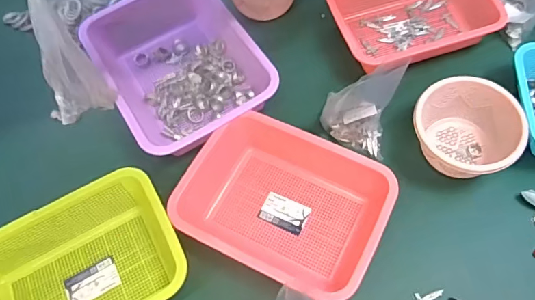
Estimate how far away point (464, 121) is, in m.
0.581
